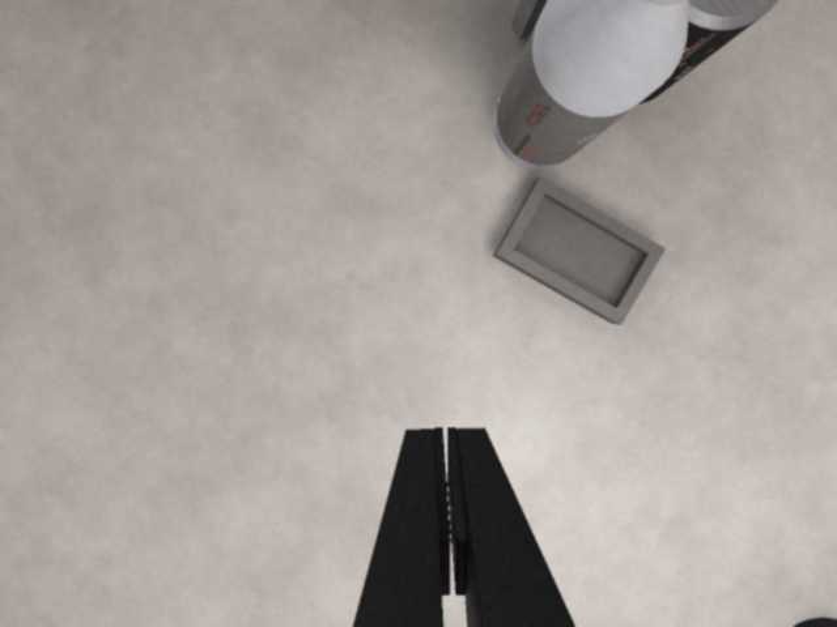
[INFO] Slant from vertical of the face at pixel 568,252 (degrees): 90
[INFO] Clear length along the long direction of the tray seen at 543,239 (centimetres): 8.7
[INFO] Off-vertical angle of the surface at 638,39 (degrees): 30
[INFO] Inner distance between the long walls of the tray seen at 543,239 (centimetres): 4.6
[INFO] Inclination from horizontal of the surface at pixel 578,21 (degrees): 60
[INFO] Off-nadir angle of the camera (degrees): 3
